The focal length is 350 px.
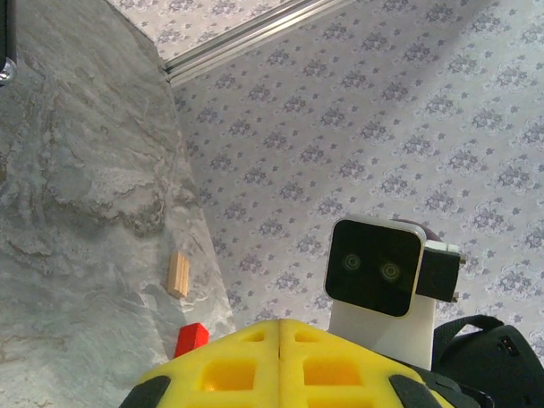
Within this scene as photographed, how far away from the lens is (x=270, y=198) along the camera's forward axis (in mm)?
739

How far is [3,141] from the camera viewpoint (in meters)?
0.319

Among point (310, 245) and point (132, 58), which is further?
point (310, 245)

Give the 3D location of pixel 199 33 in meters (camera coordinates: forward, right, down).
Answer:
(0.754, -0.155, -0.366)

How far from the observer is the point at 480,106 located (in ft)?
2.111

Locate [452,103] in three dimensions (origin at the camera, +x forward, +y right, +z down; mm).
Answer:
(658, 339, -189)

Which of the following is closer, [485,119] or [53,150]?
[53,150]

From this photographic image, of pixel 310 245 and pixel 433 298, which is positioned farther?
pixel 310 245

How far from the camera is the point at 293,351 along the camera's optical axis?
72 mm

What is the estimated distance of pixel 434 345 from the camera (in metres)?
0.221

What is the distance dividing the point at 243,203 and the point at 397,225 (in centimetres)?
60.1

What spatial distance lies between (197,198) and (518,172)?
1.908 ft

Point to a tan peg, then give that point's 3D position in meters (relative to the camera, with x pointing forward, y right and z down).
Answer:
(178, 276), at (0.490, -0.131, 0.101)

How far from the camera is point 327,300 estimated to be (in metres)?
0.684

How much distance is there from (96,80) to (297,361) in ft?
1.750

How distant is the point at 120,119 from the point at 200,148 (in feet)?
0.950

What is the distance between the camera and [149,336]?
414 millimetres

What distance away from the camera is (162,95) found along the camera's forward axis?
682 mm
